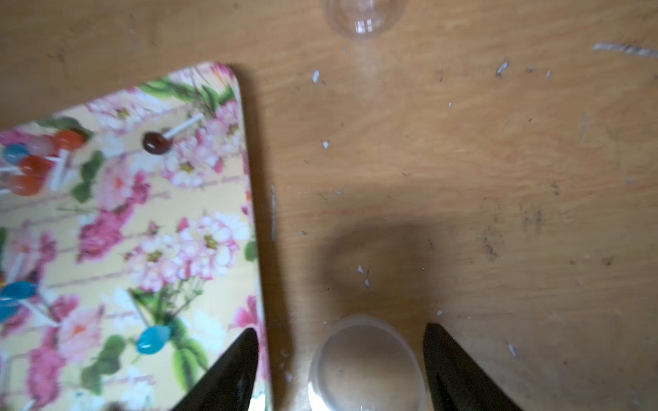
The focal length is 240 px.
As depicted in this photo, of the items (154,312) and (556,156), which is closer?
(556,156)

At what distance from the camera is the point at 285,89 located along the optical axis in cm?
15.6

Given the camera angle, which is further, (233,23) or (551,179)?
(233,23)

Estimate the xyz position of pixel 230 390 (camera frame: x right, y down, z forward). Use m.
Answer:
(-0.032, 0.057, 0.079)

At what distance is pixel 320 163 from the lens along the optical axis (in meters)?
0.142

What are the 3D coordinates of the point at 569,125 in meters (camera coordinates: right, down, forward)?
(0.125, -0.039, 0.118)

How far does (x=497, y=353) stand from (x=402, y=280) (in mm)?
52

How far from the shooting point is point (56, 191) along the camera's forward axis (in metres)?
0.177

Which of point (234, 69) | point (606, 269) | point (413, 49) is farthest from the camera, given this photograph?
point (234, 69)

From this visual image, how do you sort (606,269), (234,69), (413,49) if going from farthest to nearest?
(234,69), (413,49), (606,269)

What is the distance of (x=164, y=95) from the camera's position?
0.552ft

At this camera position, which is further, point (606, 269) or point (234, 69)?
point (234, 69)

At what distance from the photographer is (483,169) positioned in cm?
12.3

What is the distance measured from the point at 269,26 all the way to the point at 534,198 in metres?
0.193

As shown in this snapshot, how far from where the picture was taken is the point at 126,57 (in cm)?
19.2

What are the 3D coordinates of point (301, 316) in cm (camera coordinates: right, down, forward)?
(-1.5, 5.7, 13.0)

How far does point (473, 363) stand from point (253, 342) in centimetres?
7.8

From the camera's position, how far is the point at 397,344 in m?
0.118

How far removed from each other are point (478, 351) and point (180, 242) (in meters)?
0.173

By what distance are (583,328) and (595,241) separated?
0.125 ft

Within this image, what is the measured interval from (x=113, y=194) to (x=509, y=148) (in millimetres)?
248

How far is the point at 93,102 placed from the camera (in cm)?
16.9

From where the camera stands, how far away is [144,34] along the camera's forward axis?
19.3 centimetres
